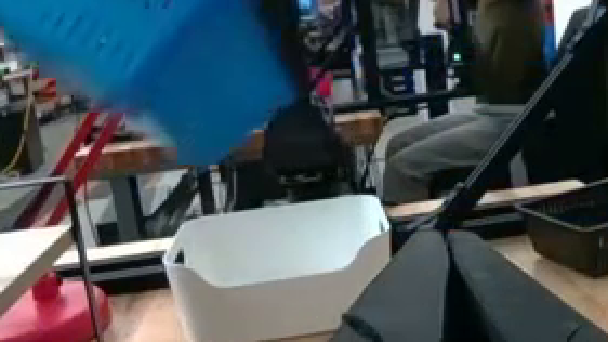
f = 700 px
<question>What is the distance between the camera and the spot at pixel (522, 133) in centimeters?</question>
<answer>74.0 cm</answer>
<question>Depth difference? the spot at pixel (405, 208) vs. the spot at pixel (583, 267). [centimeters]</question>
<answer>21.7 cm</answer>
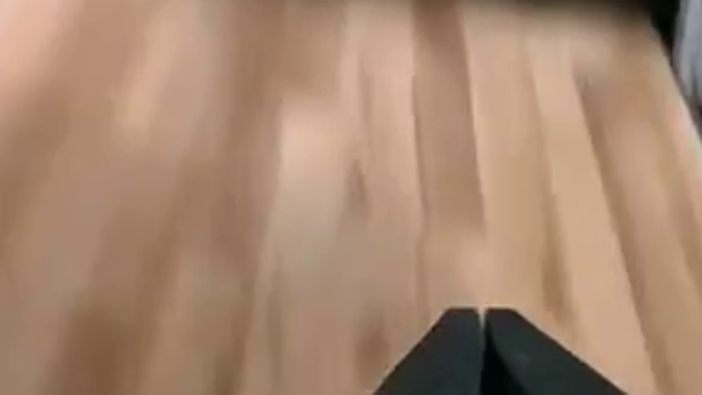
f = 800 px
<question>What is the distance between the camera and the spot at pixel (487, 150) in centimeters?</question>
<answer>55.0 cm</answer>
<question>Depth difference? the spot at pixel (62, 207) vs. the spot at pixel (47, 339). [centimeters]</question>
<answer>6.2 cm</answer>
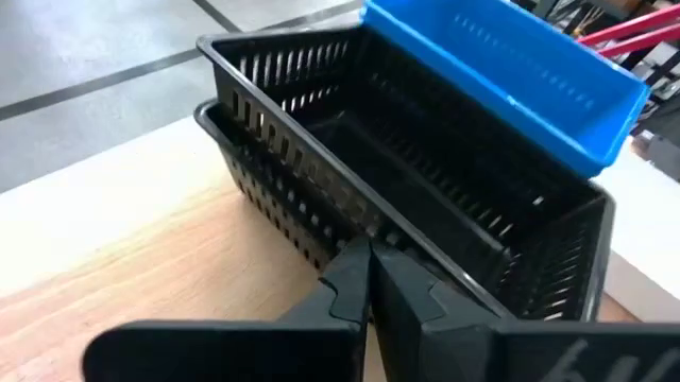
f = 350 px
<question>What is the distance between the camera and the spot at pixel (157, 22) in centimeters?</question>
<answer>182.5 cm</answer>
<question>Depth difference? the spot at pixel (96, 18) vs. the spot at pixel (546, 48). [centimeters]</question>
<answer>149.9 cm</answer>
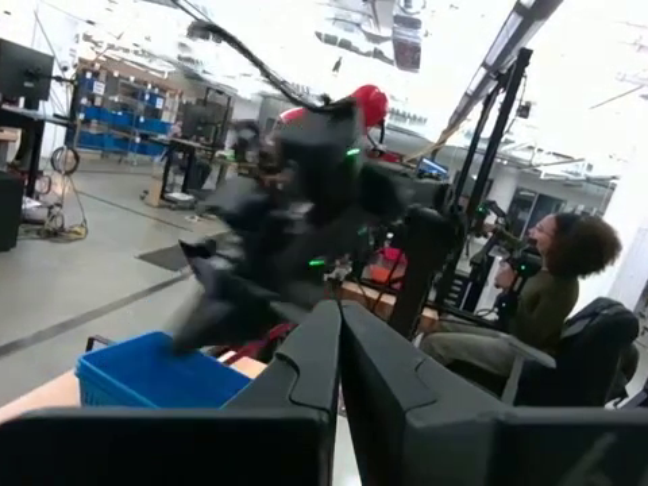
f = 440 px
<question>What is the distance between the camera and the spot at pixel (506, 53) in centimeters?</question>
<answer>284.2 cm</answer>
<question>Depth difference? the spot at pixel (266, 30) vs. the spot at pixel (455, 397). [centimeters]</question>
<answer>495.6 cm</answer>
